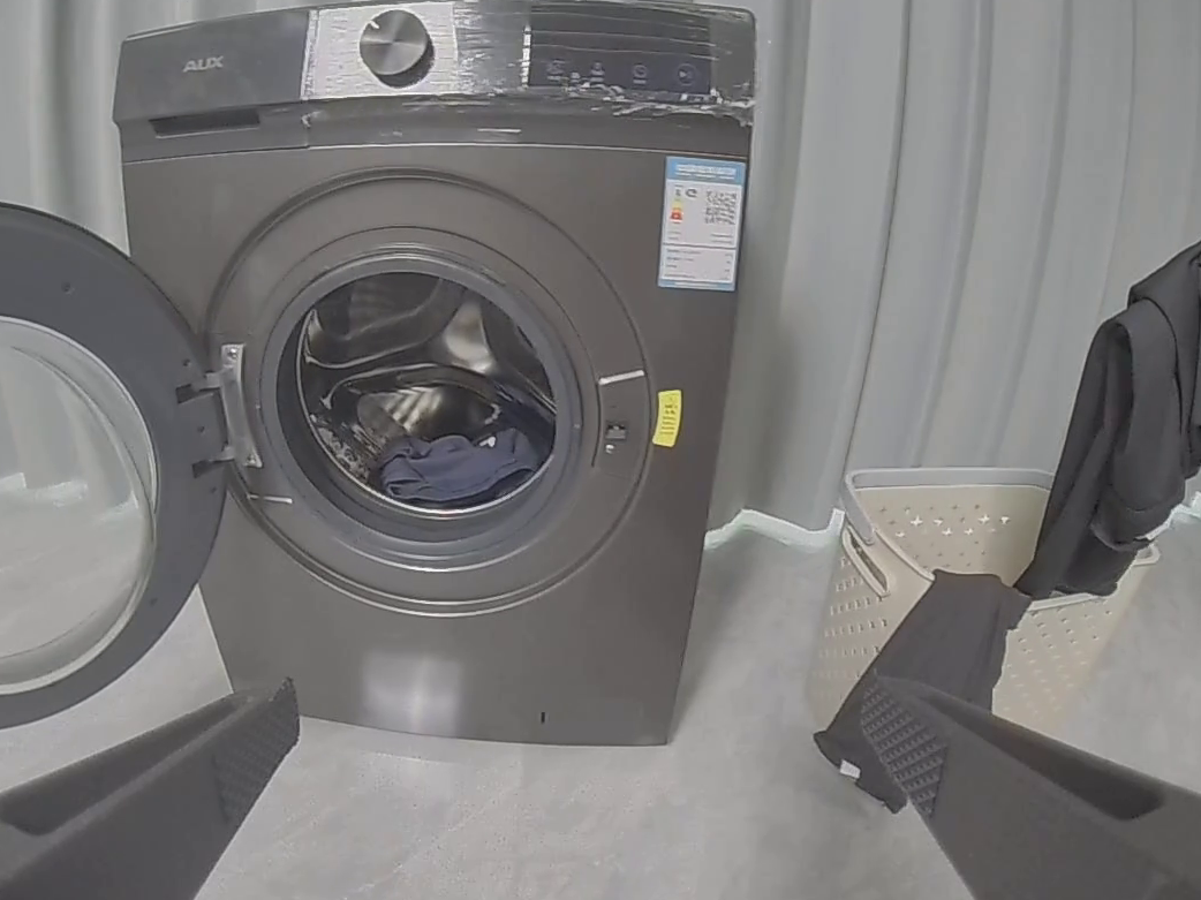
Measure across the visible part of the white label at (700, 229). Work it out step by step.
Physical size ≈ 10.9 cm
Edges: (696, 288), (706, 160)
Apparent size = √((706 - 696)² + (288 - 160)²) = 128 px
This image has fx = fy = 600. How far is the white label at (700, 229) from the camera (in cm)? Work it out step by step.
Depth = focal length · physical size / apparent size = 600 · 10.9 / 128 = 51.1 cm
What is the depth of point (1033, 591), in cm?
52.9
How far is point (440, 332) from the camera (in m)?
0.83
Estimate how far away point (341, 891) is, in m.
0.50
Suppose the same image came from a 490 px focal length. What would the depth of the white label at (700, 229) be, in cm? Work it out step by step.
Depth = focal length · physical size / apparent size = 490 · 10.9 / 128 = 41.7 cm
